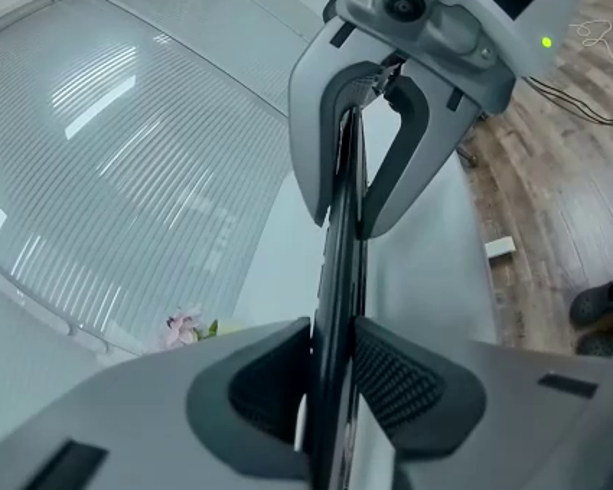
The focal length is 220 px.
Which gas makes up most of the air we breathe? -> Nitrogen
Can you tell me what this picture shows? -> Two grey grippers with dark padded jaws are holding a thin, dark object edge-on above a white surface.
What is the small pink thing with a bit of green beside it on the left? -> It looks like a flower, possibly an artificial one.
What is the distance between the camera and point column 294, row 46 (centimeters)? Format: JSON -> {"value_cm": 111.7}
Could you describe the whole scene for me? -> In this wide-angle indoor view, a pair of grey gripper jaws in the foreground and another pair above it both grip a thin, dark object. A pale, finely striped surface with shiny reflections fills the left side, with a pink flower near its lower part. On the right there is a wood-look floor with some dark cables and part of a dark shoe.
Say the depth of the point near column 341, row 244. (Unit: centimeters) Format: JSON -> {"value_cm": 11.1}
